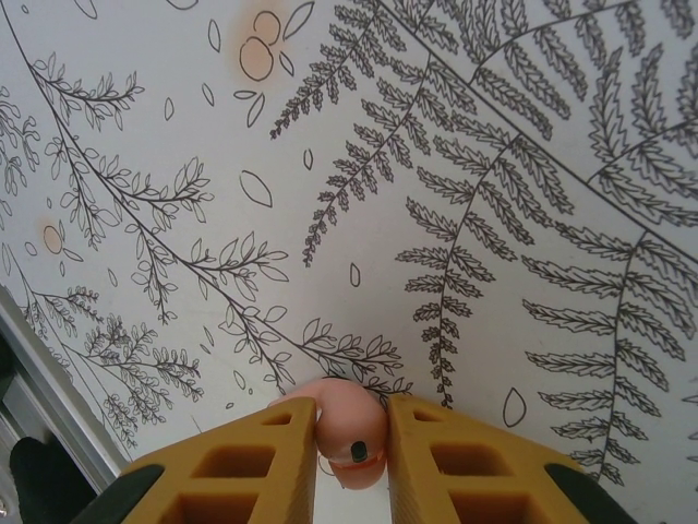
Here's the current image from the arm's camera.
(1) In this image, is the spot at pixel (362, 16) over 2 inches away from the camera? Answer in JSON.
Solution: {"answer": true}
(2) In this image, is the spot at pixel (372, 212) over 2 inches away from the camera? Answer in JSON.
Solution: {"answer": true}
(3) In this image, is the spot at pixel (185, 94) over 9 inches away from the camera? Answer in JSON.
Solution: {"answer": false}
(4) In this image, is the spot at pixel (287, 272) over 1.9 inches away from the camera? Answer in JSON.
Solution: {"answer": true}
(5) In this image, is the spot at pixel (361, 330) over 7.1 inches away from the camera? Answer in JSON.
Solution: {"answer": false}
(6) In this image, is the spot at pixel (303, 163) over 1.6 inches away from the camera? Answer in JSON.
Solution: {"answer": true}
